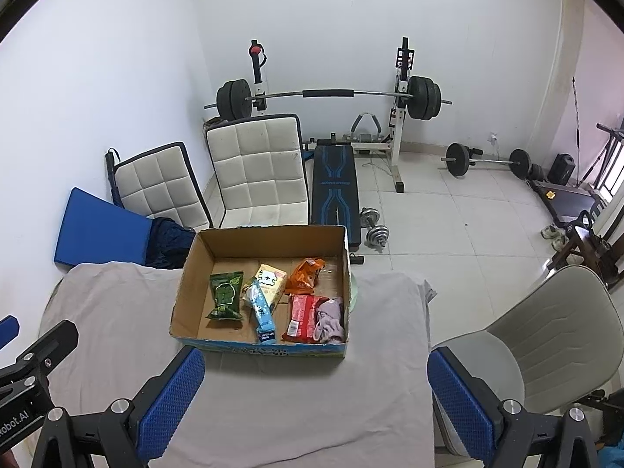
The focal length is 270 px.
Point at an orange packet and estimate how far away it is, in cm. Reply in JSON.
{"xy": [301, 282], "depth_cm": 56.0}
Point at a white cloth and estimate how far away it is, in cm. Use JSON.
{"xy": [281, 448], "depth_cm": 41.7}
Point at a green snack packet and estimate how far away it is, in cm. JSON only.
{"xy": [225, 286], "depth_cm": 57.3}
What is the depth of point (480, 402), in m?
0.068
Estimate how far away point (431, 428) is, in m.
0.418
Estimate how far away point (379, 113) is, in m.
1.834
